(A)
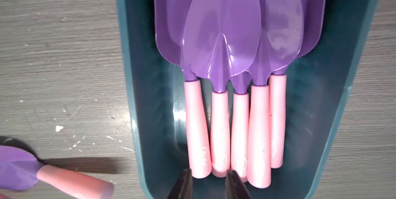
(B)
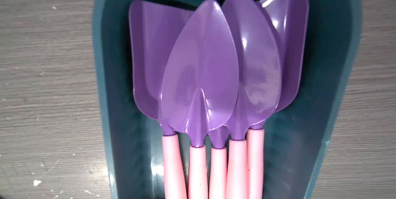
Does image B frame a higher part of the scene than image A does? yes
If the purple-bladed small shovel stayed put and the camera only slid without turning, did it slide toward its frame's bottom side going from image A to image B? no
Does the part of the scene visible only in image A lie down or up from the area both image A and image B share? down
